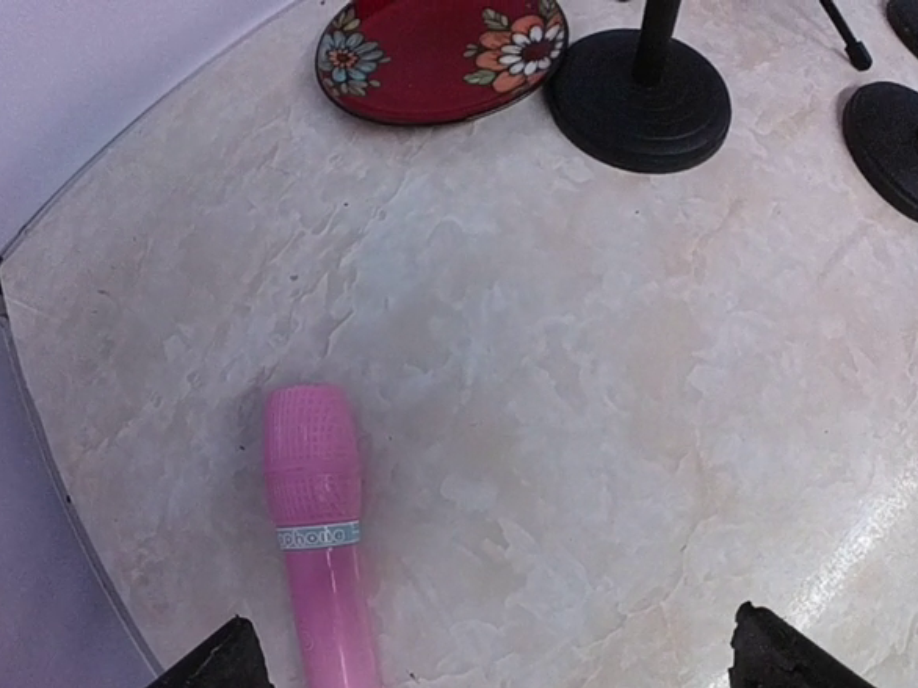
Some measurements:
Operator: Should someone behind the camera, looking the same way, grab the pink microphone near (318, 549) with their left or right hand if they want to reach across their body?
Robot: Right.
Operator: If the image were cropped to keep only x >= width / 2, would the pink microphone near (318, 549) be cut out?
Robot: Yes.
